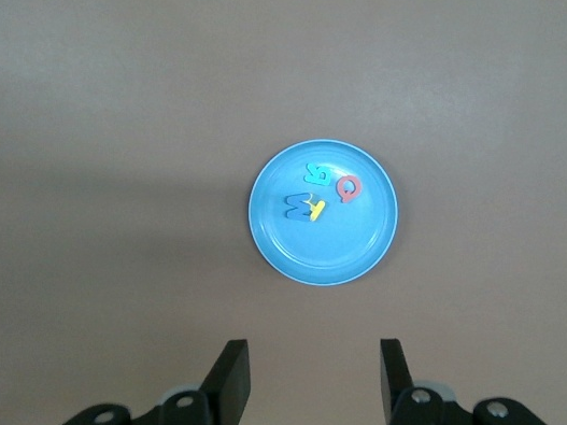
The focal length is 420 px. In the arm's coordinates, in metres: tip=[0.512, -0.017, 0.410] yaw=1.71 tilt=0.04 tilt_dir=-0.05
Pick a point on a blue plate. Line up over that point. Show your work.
Blue plate: at (323, 209)
Going straight down, the gripper lands at: (332, 203)
Offset right in the image ≈ -0.012 m
Offset up in the image ≈ -0.007 m
Image right, in the arm's axes = (cos(yaw), sin(yaw)) = (cos(1.71), sin(1.71)) = (-0.139, 0.990)
Image up, in the arm's axes = (-sin(yaw), cos(yaw)) = (-0.990, -0.139)
Move = offset right * image right + offset up * image up = -0.012 * (-0.139, 0.990) + (-0.007) * (-0.990, -0.139) = (0.009, -0.011) m
New position = tip + move = (0.512, -0.017) + (0.009, -0.011) = (0.521, -0.028) m
Distance to move = sqrt(0.009^2 + (-0.011)^2) = 0.014 m
Lined up already (within 0.02 m)? 0.014 < 0.02, so yes
